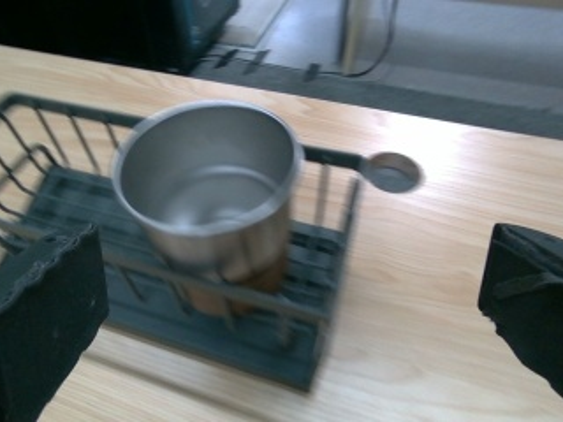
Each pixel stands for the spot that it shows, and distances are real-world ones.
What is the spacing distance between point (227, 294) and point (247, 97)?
289 mm

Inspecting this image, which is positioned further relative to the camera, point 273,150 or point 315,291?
point 315,291

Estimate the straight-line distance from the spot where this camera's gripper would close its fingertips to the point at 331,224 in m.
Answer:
0.19

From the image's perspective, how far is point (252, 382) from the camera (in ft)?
0.74

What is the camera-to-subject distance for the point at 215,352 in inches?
8.74

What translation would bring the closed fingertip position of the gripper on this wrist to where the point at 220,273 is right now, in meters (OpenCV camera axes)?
(-0.030, 0.022, 0.059)

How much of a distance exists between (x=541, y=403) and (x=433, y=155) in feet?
0.66

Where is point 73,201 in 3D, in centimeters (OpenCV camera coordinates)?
(-15.1, -0.7, 26.7)

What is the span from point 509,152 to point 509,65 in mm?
1665

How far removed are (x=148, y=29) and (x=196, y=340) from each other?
4.624 ft

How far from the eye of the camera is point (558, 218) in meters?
0.30

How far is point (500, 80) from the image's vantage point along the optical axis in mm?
1635

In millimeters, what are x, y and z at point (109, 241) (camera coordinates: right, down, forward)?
(-117, 21, 254)

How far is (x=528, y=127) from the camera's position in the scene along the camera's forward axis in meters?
1.44

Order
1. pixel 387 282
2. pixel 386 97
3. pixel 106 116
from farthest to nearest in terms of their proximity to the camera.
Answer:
pixel 386 97 → pixel 387 282 → pixel 106 116

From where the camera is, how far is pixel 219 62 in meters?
1.76

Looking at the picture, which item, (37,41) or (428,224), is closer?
(428,224)

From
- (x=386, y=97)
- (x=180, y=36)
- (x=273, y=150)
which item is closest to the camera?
(x=273, y=150)

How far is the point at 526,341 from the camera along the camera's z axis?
0.250 feet

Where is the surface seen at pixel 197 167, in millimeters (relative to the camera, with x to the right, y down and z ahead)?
(-46, -23, 205)

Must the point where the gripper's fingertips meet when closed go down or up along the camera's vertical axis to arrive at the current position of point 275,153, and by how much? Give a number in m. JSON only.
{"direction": "up", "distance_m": 0.035}

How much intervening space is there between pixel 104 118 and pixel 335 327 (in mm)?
193

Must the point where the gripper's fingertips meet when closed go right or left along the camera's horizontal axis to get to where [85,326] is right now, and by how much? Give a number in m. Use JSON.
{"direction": "left", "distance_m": 0.043}

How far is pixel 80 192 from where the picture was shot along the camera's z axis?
0.27 m

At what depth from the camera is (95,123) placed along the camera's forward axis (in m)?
0.38

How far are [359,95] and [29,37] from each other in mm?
1215

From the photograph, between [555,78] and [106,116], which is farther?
[555,78]
